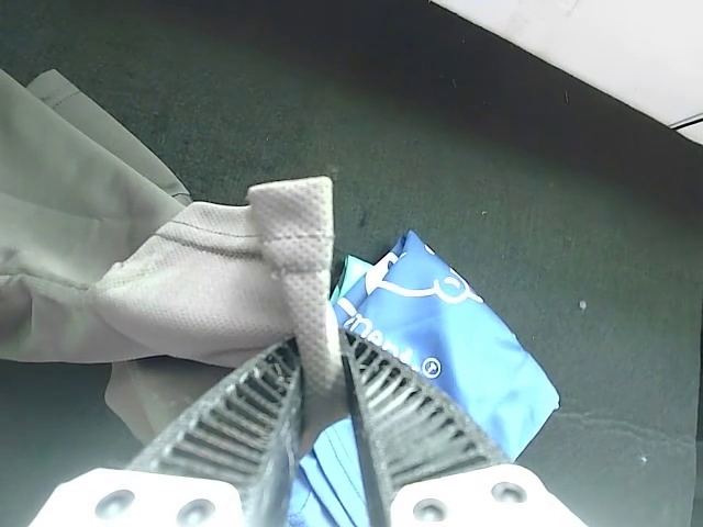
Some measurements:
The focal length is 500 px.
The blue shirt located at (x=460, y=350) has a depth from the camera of 33.6 cm.
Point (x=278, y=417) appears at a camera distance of 9.8 cm.
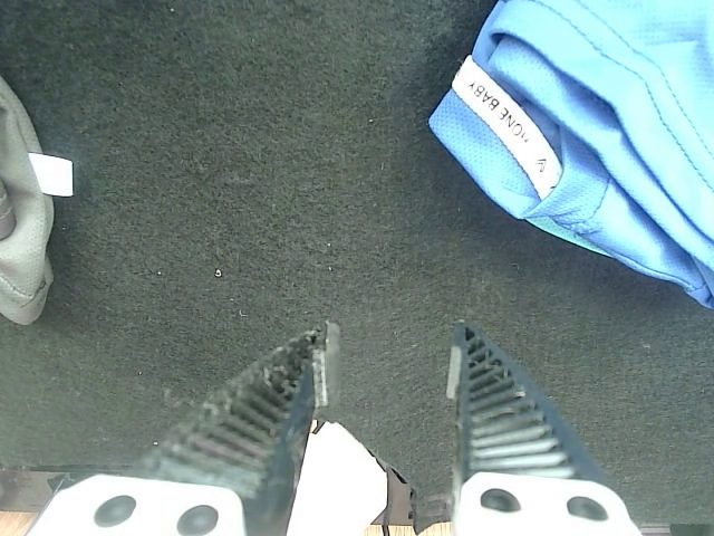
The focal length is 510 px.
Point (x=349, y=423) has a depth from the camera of 27.0 cm.
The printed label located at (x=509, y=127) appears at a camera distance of 16.4 cm.
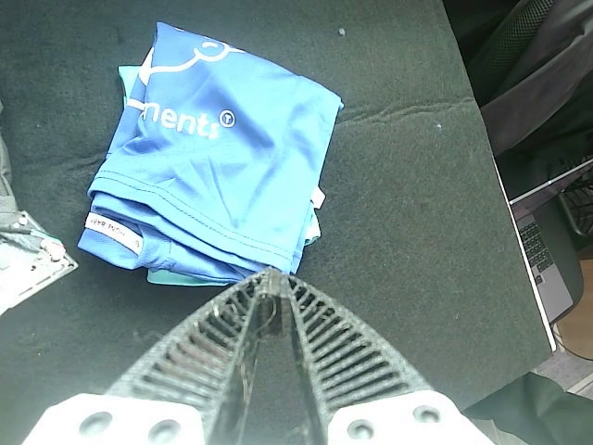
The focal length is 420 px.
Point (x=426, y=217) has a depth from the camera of 44.5 cm.
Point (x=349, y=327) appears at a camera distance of 10.4 cm.
